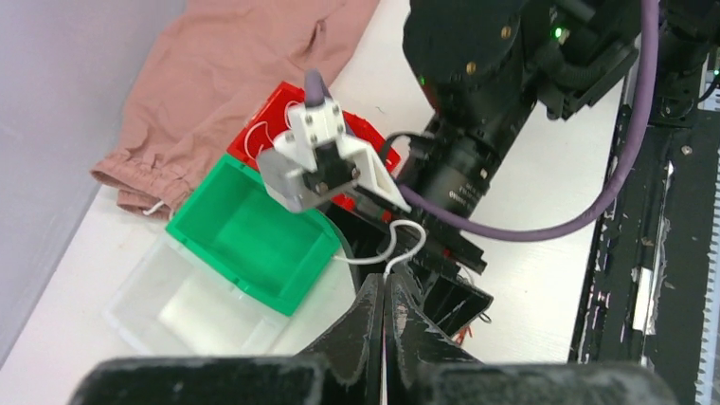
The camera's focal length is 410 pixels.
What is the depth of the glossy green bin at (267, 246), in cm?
50.6
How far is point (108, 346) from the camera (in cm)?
54.2
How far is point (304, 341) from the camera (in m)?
0.50
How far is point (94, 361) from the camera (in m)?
0.54
